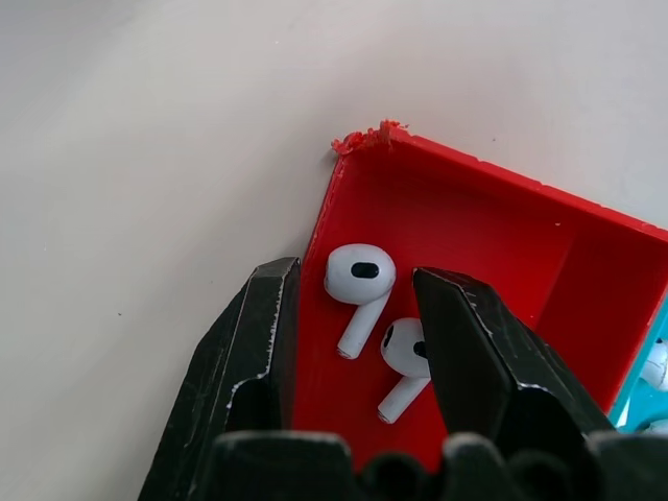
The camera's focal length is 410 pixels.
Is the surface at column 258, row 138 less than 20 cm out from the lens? yes
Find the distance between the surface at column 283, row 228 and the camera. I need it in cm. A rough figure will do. about 10 cm
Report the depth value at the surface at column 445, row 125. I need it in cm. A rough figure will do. about 10 cm
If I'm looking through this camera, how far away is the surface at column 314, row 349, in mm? about 107 mm
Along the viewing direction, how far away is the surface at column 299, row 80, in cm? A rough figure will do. about 10 cm
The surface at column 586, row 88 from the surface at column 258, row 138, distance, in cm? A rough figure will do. about 8 cm
